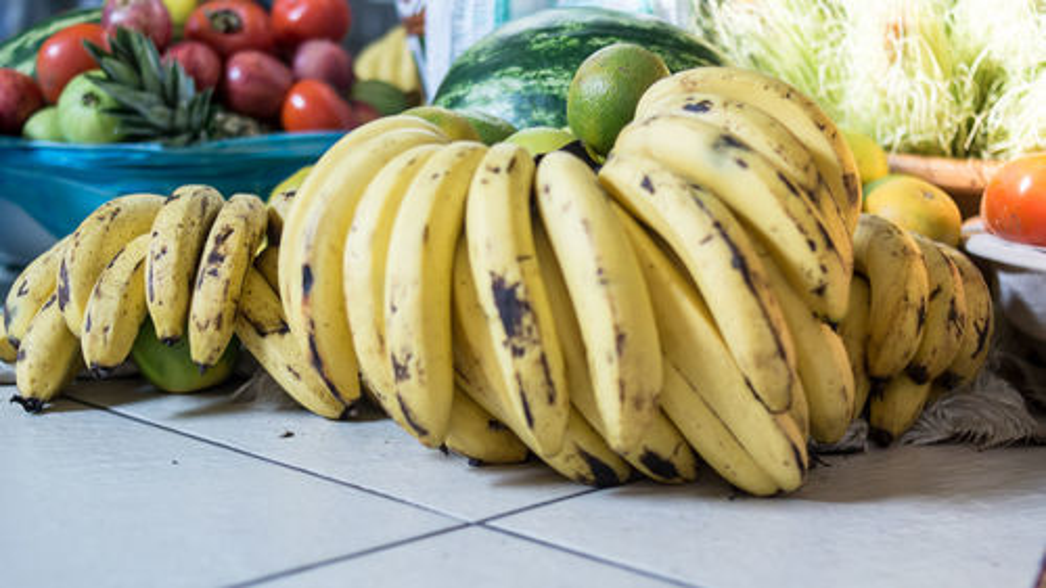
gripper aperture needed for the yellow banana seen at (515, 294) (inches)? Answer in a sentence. The yellow banana seen at (515, 294) is roughly 1.3 inches across.
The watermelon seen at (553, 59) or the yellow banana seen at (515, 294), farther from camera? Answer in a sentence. Of the watermelon seen at (553, 59) and the yellow banana seen at (515, 294), the camera is farther from the watermelon.
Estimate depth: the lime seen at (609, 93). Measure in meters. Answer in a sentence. Measured from the camera, the lime seen at (609, 93) is 0.978 meters away.
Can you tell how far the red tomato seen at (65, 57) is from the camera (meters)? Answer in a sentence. The red tomato seen at (65, 57) appears at a camera distance of 1.501 meters.
